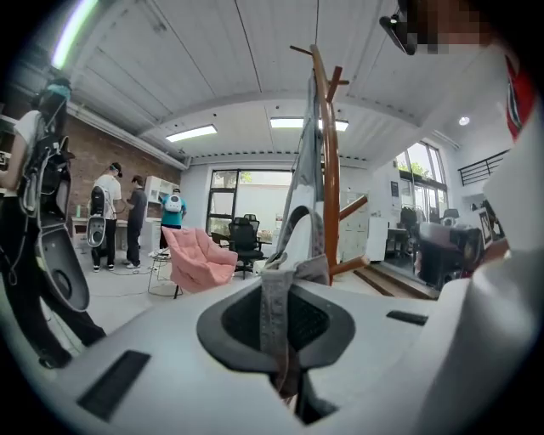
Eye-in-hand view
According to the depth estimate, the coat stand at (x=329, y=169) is 0.23 meters from the camera.
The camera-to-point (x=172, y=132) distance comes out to 2.06 meters.
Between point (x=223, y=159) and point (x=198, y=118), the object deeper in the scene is point (x=223, y=159).
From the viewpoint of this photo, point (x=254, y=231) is 2.61 meters away.
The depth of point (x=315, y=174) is 0.26 meters.
